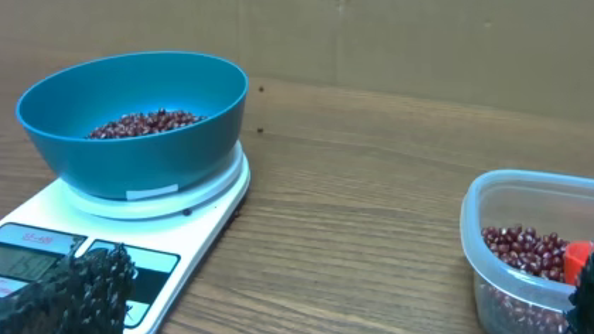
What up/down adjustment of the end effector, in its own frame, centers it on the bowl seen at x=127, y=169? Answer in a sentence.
Move 9.6 cm down.

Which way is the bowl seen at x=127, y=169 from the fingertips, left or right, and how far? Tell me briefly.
Looks like 15.6 cm to the left.

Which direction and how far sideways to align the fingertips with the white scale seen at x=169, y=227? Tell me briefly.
Best guess: 14.0 cm to the left.

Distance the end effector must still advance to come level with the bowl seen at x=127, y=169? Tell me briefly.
18.9 cm along the approach axis.

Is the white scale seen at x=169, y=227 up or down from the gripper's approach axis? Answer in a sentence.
It's down.

